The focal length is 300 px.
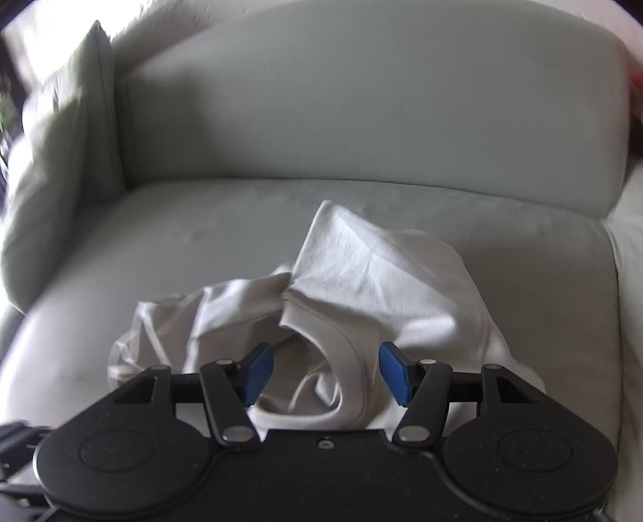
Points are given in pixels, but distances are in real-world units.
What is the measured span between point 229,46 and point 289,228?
325 millimetres

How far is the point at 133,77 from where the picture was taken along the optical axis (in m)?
0.432

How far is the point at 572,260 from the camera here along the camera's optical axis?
216 millimetres

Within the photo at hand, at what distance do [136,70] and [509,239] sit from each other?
74.9cm

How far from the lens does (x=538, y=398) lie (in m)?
0.061

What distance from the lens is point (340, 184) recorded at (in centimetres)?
34.0

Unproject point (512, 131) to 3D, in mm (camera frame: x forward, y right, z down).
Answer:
(260, 207, -167)

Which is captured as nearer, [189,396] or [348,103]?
[189,396]

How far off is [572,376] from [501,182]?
0.747 feet

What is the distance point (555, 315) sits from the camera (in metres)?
0.191

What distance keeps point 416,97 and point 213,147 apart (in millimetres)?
323

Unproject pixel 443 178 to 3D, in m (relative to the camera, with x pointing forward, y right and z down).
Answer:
(0.319, 0.135, -0.119)

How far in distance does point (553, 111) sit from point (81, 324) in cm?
62.5

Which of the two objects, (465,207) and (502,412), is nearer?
(502,412)

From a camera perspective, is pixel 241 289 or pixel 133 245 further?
pixel 133 245

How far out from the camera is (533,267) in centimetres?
22.1

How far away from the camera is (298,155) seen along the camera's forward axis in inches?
15.01

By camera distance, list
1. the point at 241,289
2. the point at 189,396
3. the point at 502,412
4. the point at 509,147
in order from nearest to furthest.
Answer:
the point at 502,412
the point at 189,396
the point at 241,289
the point at 509,147

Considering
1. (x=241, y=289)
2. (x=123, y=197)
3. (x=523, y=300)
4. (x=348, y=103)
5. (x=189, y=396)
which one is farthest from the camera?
(x=123, y=197)

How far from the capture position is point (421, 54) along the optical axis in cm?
25.9

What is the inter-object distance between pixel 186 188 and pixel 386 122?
0.325m

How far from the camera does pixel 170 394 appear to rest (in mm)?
67

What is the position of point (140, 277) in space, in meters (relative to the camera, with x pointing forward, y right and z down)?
(0.311, -0.229, -0.002)
